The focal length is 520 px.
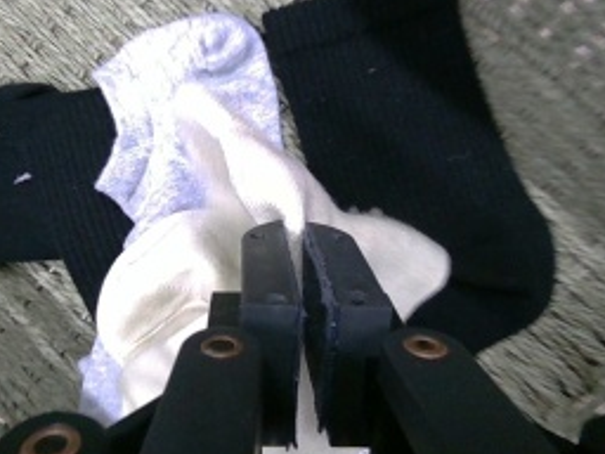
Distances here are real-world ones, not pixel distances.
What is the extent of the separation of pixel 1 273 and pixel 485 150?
0.206 metres

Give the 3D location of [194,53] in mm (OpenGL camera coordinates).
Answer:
(-40, 65, -188)

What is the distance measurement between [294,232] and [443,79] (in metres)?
0.107

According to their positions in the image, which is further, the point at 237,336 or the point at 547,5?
the point at 547,5

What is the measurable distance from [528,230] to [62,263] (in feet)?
0.615

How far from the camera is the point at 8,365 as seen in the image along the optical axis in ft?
0.682

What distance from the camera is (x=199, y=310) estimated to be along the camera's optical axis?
0.522 ft

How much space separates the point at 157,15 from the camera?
212mm

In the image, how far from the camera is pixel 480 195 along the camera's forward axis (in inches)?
7.97

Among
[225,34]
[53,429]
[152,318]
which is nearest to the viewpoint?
[53,429]

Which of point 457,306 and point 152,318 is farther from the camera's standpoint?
point 457,306

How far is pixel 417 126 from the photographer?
0.204 m

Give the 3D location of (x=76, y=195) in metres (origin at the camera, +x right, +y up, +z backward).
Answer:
(-0.089, 0.013, -0.195)

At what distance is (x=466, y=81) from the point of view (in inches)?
8.12

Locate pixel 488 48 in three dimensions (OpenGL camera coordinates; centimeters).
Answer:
(7.2, 7.0, -21.1)

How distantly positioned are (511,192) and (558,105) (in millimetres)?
40

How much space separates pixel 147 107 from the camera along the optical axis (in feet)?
0.609

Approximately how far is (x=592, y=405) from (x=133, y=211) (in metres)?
0.183

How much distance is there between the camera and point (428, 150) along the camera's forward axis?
20.3cm

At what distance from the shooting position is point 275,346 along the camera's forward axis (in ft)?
0.269

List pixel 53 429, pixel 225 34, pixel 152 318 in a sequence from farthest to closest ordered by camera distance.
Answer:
pixel 225 34
pixel 152 318
pixel 53 429

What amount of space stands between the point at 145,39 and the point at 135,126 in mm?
38

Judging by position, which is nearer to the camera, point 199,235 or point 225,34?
point 199,235
